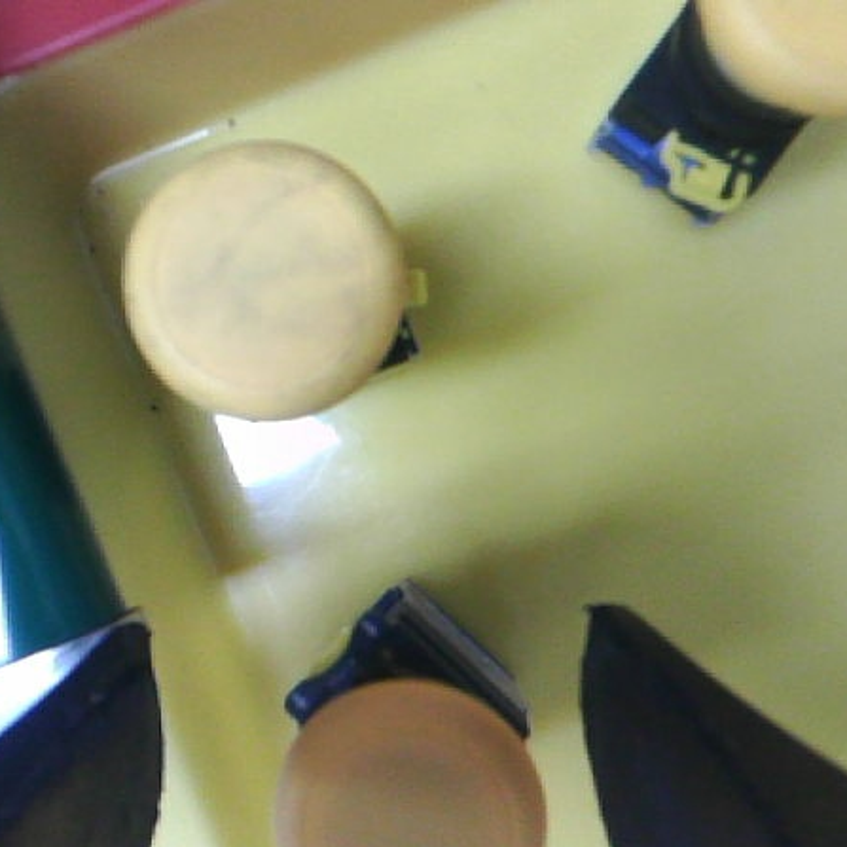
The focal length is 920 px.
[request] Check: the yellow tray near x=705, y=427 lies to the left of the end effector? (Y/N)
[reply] N
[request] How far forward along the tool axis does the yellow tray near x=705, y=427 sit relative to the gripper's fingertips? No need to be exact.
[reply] roughly 9 cm
